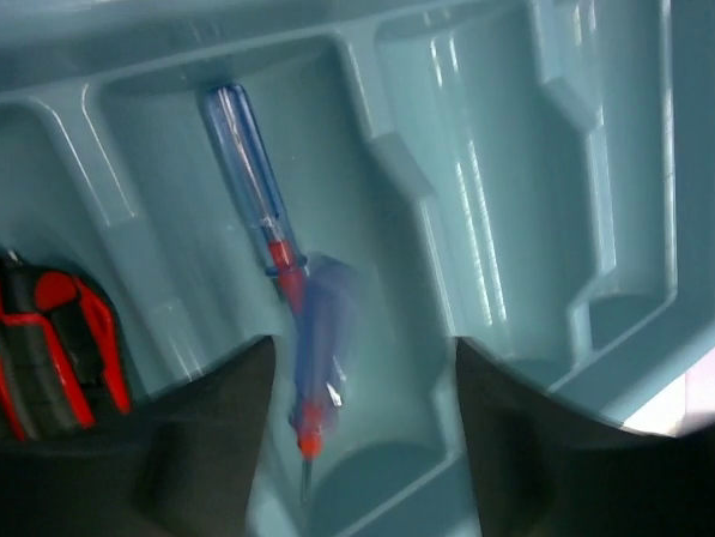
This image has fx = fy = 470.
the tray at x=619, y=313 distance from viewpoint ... 15.1 inches.
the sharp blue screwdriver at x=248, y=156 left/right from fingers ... Left 2.4 inches.
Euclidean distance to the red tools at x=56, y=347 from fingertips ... 4.8 inches.
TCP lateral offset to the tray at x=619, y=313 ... Right 7.9 inches.
